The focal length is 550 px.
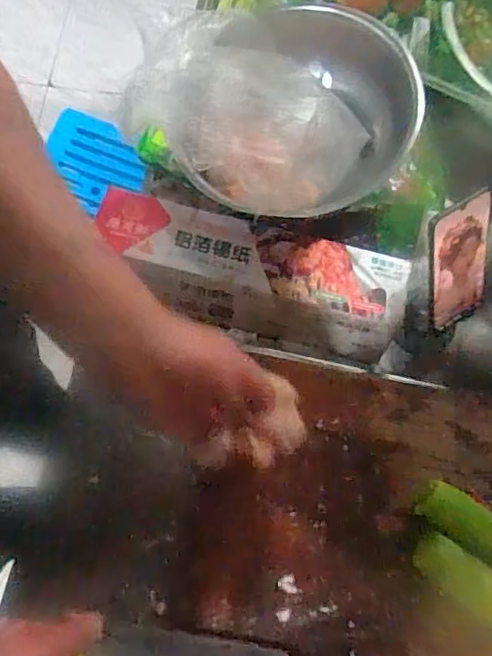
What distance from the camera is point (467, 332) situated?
0.684m

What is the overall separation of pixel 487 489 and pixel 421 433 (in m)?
0.080

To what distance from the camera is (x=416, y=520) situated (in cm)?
50.8

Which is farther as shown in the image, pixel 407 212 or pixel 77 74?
pixel 77 74

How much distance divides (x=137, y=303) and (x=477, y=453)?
0.378m

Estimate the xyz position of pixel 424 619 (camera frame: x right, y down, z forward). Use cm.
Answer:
(16.1, 26.3, 48.9)

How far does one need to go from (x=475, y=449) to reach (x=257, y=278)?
0.279 m

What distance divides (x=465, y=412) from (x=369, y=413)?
0.100m

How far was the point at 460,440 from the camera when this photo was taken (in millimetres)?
547

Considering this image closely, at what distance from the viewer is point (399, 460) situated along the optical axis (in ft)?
1.760

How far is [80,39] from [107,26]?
0.284ft

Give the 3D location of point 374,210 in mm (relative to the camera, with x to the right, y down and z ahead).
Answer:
(137, -125, 585)

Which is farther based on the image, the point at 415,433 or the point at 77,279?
the point at 415,433

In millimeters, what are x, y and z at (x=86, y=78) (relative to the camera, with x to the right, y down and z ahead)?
(-446, -700, 1545)

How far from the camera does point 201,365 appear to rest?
0.392 m

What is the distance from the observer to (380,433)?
0.545 m

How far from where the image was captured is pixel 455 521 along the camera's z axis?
1.643 ft

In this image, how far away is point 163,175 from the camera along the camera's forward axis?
65.5 centimetres

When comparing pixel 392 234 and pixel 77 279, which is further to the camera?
pixel 392 234

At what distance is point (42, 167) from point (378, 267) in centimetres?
36.5

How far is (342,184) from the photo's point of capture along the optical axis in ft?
1.901

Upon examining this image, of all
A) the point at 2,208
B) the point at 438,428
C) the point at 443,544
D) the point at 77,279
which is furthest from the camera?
the point at 438,428

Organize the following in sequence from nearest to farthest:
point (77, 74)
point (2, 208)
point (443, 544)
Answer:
point (2, 208) → point (443, 544) → point (77, 74)
